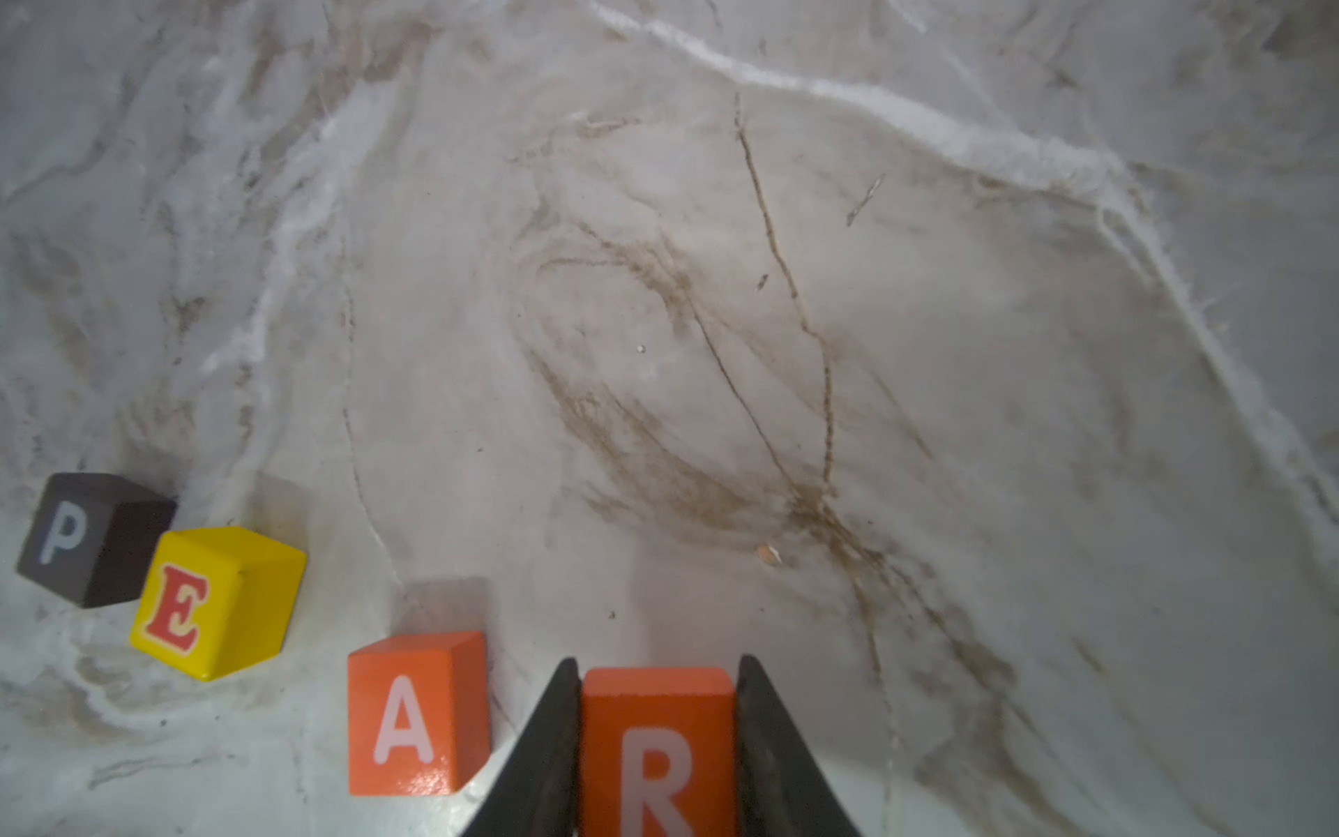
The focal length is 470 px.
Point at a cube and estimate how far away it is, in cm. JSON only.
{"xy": [109, 533], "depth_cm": 13.3}
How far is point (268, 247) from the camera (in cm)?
15.4
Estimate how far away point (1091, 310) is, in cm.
10.7
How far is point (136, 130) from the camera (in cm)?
17.2
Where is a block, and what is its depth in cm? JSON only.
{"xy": [420, 736], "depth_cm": 10.8}
